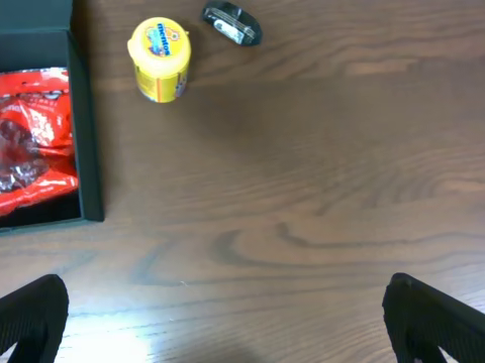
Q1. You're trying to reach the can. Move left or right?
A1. Left

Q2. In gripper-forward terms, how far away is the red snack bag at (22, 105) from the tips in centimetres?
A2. 24.7 cm

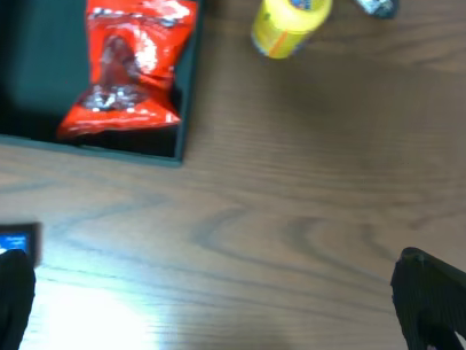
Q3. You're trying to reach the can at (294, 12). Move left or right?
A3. Right

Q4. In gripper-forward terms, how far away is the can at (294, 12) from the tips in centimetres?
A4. 25.6 cm

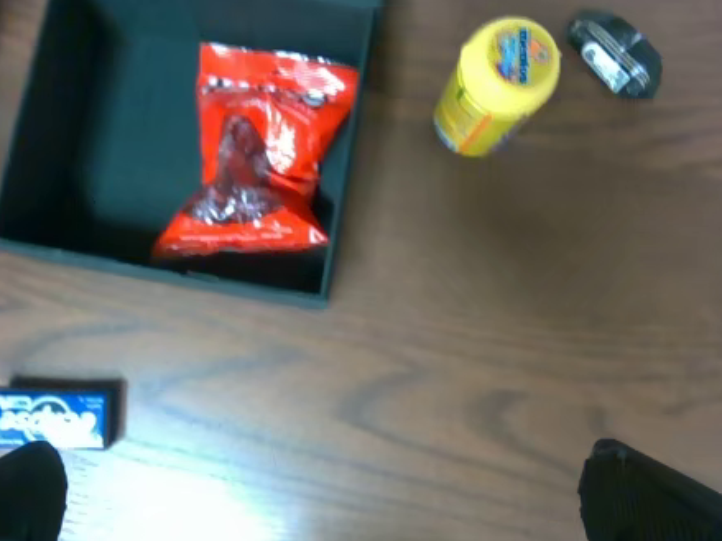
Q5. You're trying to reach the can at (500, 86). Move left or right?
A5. Right

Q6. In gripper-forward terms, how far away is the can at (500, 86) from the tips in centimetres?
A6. 24.9 cm

